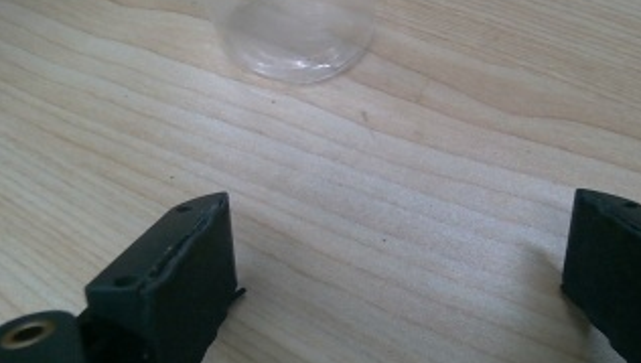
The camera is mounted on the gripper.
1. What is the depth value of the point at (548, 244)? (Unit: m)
0.101
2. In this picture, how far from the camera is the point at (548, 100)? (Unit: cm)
12.3
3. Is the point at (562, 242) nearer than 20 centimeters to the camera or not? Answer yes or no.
Yes
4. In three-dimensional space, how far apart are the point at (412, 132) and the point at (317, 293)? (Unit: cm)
5.1
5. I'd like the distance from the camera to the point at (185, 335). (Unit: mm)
68
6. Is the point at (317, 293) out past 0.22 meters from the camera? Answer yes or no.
No
